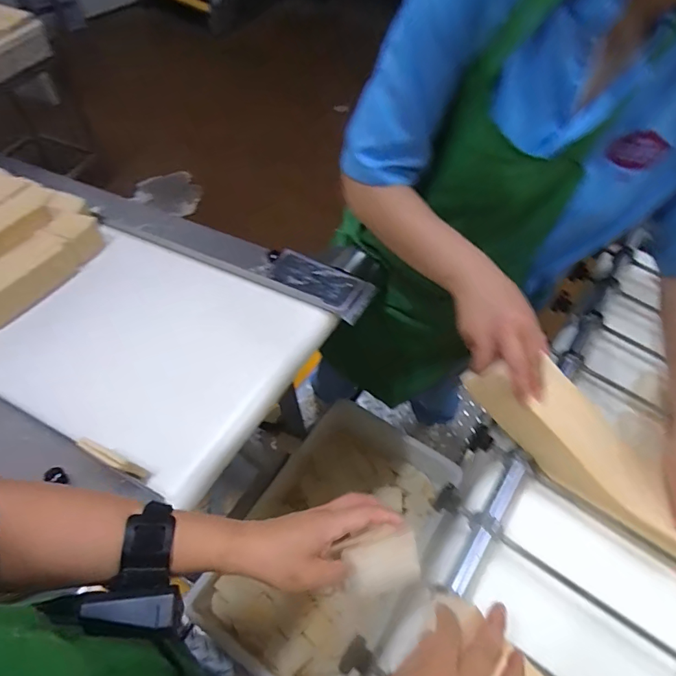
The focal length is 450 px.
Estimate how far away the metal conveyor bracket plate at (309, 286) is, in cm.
78.9
